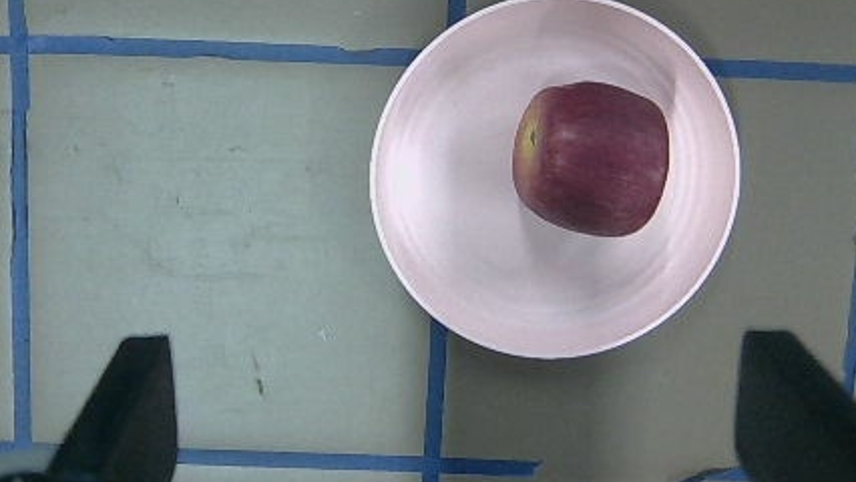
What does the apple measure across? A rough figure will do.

80 mm

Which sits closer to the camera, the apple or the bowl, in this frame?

the apple

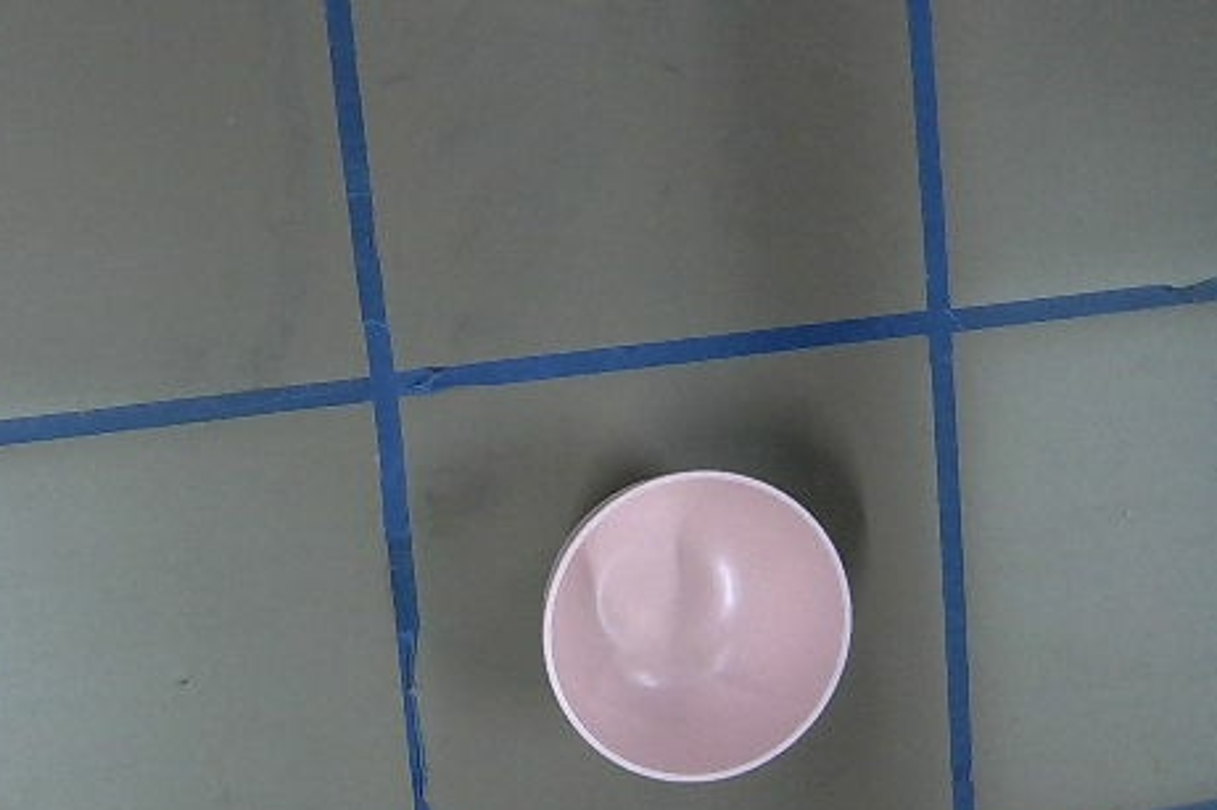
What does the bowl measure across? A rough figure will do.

116 mm

